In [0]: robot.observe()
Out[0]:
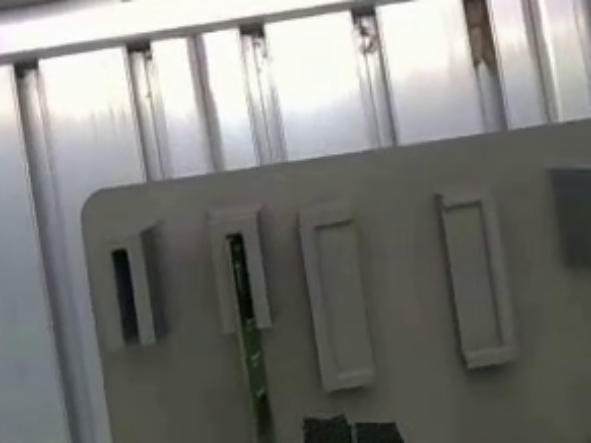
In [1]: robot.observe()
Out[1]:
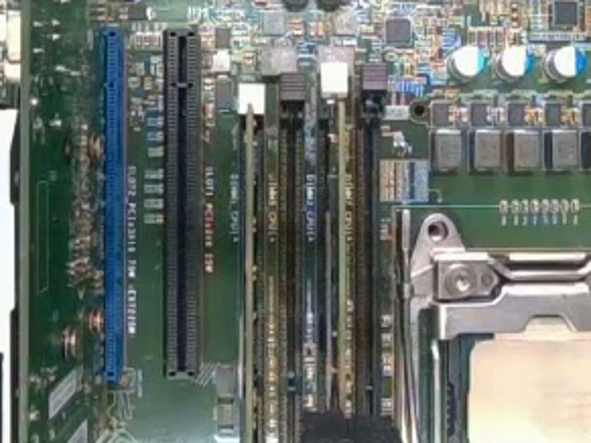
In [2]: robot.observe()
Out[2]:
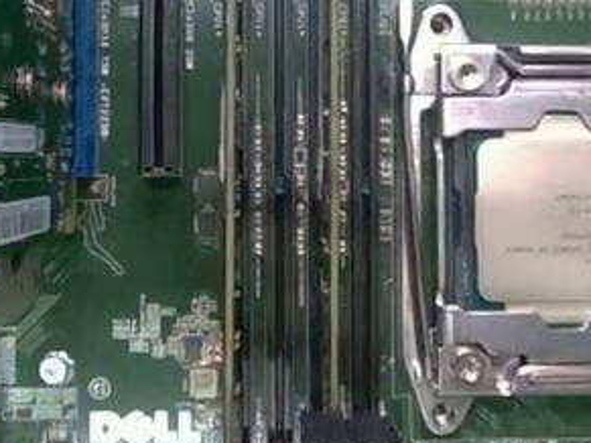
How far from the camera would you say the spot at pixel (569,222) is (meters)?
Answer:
The photo places the spot at pixel (569,222) at a depth of 0.190 m.
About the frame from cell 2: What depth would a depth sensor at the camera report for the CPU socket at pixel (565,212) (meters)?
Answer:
The CPU socket at pixel (565,212) has a depth from the camera of 0.190 m.
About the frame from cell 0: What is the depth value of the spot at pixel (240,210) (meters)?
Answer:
In camera coordinates, the spot at pixel (240,210) has a depth of 0.266 m.
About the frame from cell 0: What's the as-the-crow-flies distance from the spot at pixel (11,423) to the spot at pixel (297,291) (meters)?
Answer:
The spot at pixel (297,291) lies at a distance from the spot at pixel (11,423) of about 0.109 m.
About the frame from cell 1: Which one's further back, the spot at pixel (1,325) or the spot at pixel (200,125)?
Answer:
From the camera's viewpoint, the farther of the spot at pixel (1,325) and the spot at pixel (200,125) is the spot at pixel (200,125).
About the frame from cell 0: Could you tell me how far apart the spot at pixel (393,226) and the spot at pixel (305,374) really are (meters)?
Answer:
The distance separating the spot at pixel (393,226) and the spot at pixel (305,374) is roughly 0.058 m.
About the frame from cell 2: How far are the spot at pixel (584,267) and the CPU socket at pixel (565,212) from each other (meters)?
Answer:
The distance of the spot at pixel (584,267) from the CPU socket at pixel (565,212) is about 0.014 m.
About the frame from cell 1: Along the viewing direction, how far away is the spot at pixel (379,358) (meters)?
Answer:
The spot at pixel (379,358) lies at roughly 0.218 m from the camera.
